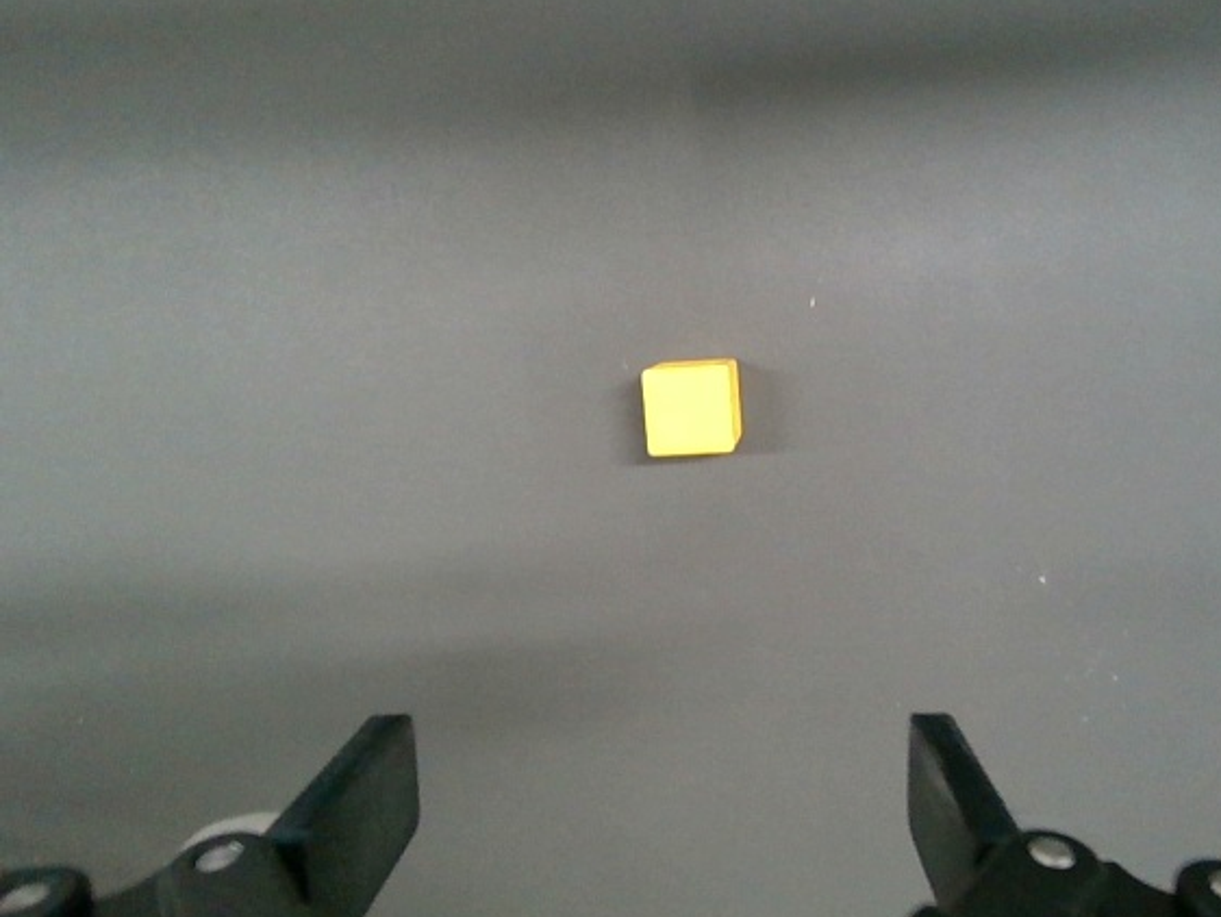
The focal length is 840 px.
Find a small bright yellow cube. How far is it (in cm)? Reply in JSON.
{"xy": [691, 411], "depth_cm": 48.0}
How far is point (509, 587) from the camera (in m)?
0.547
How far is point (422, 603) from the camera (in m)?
0.549
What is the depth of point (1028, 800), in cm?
56.8
